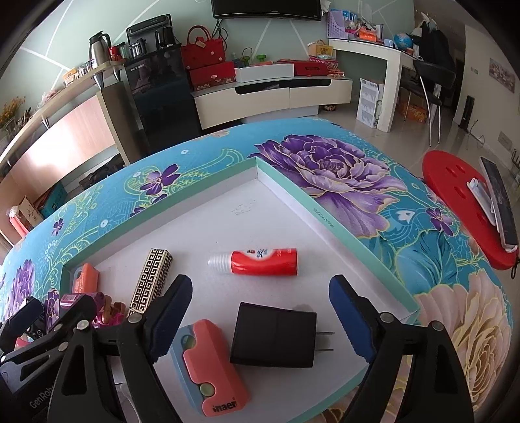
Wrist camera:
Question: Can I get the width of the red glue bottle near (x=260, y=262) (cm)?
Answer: 2.0

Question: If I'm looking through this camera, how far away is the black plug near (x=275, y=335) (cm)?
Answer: 10.8

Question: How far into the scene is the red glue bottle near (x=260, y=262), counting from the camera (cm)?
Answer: 15.0

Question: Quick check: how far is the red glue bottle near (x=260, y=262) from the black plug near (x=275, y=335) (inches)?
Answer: 2.3

